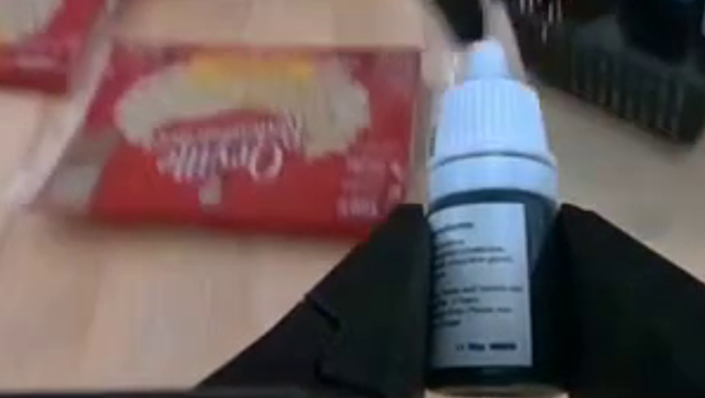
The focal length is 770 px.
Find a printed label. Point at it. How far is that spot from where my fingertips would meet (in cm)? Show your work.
Where the fingertips would meet: pixel (485, 236), depth ≈ 10.9 cm
Printed label: pixel (483, 328), depth ≈ 8.7 cm
Forward = object depth − fingertip depth = 8.7 − 10.9 = -2.2 cm
Right of the fingertips ≈ -0.2 cm
Down from the fingertips ≈ 0.7 cm
Straight-line distance = √(forward² + right² + down²) = √((-2.2)² + (-0.2)² + 0.7²) = 2.3 cm
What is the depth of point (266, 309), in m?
0.29
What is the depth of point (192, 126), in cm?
33.7
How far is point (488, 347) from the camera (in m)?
0.09
